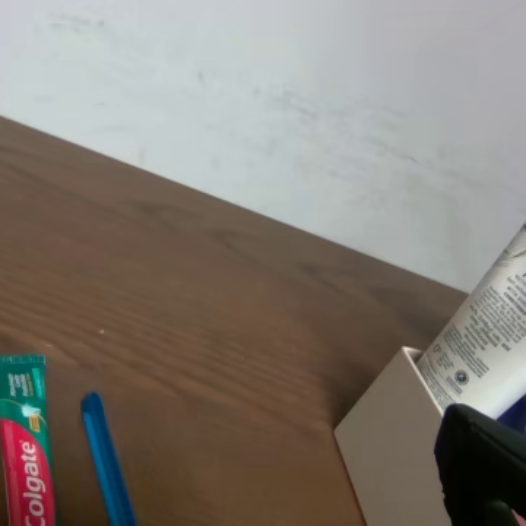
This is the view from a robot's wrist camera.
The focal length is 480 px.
If you were aiming the camera, would you swing it left or right to put the Colgate toothpaste tube dead centre?
left
Camera's-eye view: which sideways move, left or right, would risk hitting the Colgate toothpaste tube?
left
